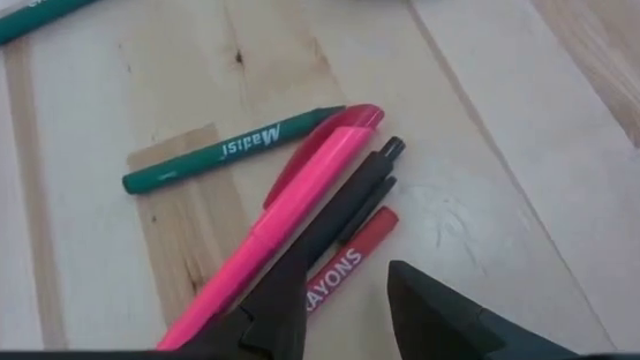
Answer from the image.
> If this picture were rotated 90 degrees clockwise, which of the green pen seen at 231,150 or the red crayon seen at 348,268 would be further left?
the red crayon
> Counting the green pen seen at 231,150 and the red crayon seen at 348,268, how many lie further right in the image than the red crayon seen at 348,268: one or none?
none
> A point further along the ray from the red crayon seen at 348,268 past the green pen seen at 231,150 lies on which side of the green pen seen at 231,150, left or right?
left
